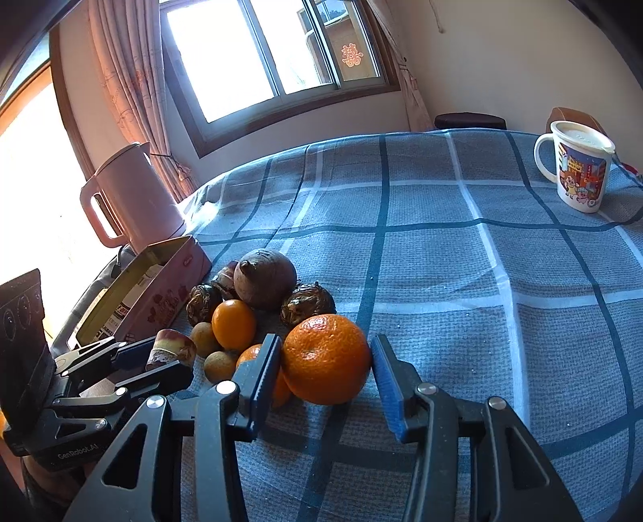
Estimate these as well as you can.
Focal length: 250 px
1. If you measured straight from pixel (209, 328) to pixel (228, 353) with a ruler, what would you get?
(A) 0.035 meters
(B) 0.007 meters
(C) 0.020 meters
(D) 0.012 meters
A
2. Tell me how far it is between pixel (388, 206) and pixel (327, 86).
(A) 1.012 meters
(B) 1.640 meters
(C) 4.303 meters
(D) 2.656 meters
B
3. Which lies at a shorter distance from the camera: pixel (327, 86) or pixel (209, 328)?
(A) pixel (327, 86)
(B) pixel (209, 328)
B
4. please estimate depth for pixel (230, 372)
(A) 0.288 meters
(B) 0.144 meters
(C) 0.577 meters
(D) 1.154 meters
B
5. Using depth, how far is pixel (230, 372) from pixel (134, 176)?
(A) 0.435 meters
(B) 0.261 meters
A
6. What depth does the camera see pixel (134, 176) at?
(A) 0.683 meters
(B) 1.391 meters
(C) 0.335 meters
C
7. Could you check if pixel (388, 206) is closer to the camera than 0.63 meters?
(A) Yes
(B) No
A
